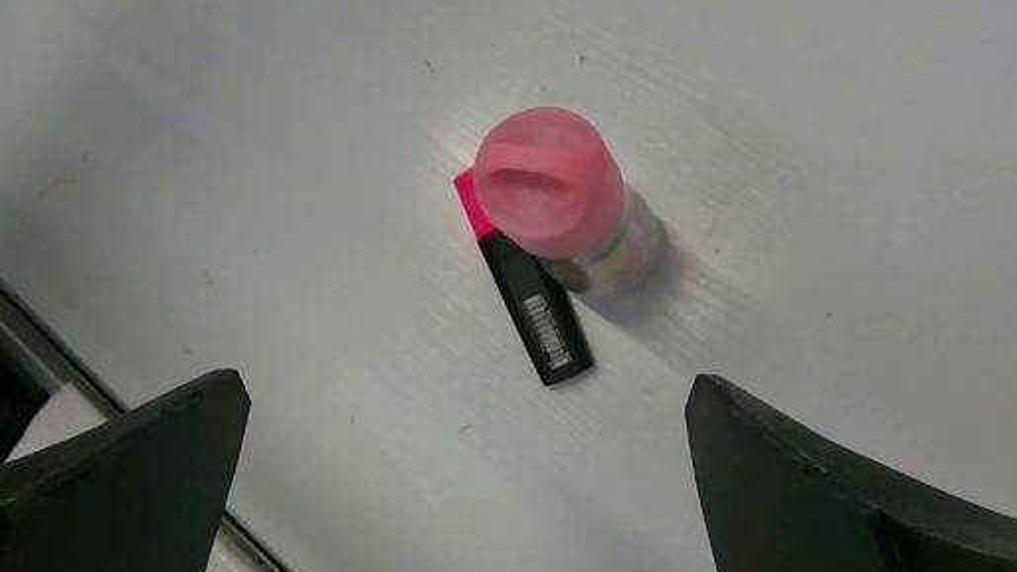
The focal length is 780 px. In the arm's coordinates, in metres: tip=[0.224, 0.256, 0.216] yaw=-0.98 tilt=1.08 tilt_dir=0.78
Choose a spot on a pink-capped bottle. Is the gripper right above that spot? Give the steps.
Pink-capped bottle: pixel (551, 187)
Where the gripper would land: (633, 412)
Error right in the picture ~ 0.000 m
Error up in the picture ~ 0.060 m
Picture right, in the arm's axes = (cos(yaw), sin(yaw)) = (cos(-0.98), sin(-0.98)) = (0.557, -0.830)
Picture up, in the arm's axes = (-sin(yaw), cos(yaw)) = (0.830, 0.557)
Move = error right * picture right + error up * picture up = 0.000 * (0.557, -0.830) + 0.060 * (0.830, 0.557) = (0.050, 0.033) m
New position = tip + move = (0.224, 0.256) + (0.050, 0.033) = (0.274, 0.289) m
Distance to move = sqrt(0.050**2 + 0.033**2) = 0.060 m
Lined up (within 0.02 m)? 0.060 >= 0.02, so no
